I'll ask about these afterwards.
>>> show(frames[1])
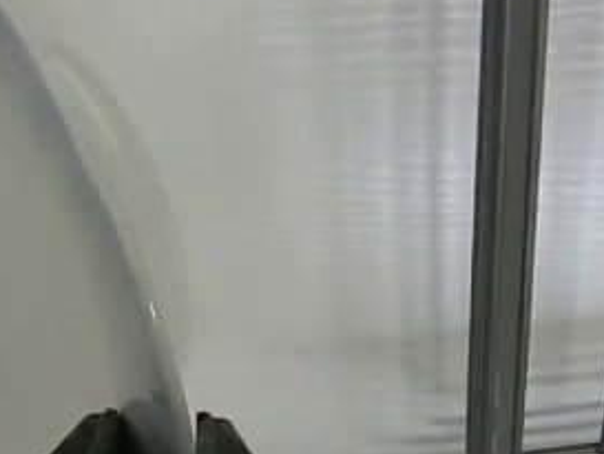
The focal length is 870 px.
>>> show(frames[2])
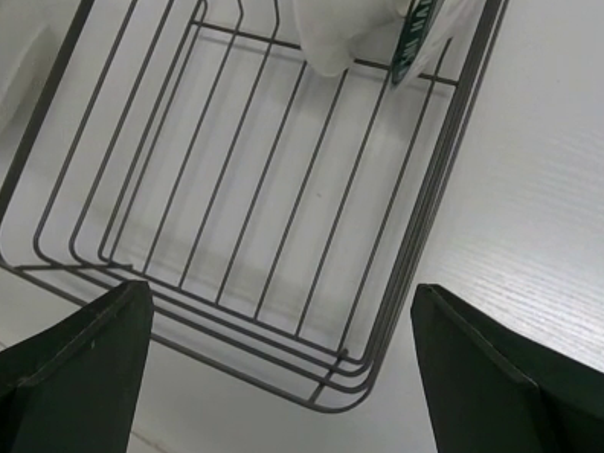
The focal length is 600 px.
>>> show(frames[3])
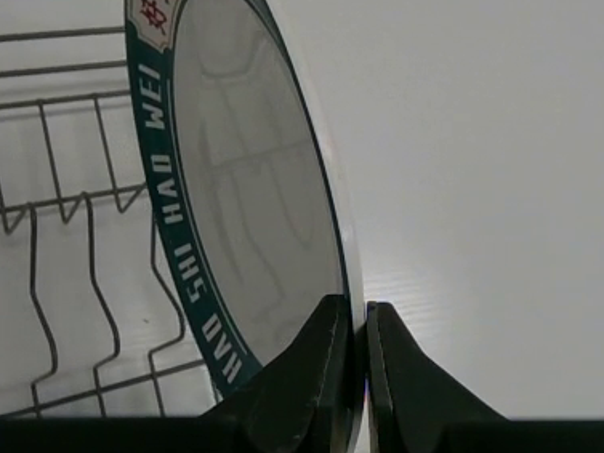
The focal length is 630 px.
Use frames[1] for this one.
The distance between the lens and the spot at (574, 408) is 11.8 inches.
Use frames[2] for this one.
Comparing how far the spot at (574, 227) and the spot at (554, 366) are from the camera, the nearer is the spot at (554, 366).
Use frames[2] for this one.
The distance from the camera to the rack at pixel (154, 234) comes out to 17.7 inches.
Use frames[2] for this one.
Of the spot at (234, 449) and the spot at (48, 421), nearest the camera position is the spot at (48, 421).
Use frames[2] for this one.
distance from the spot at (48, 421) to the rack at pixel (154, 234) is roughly 14.7 inches
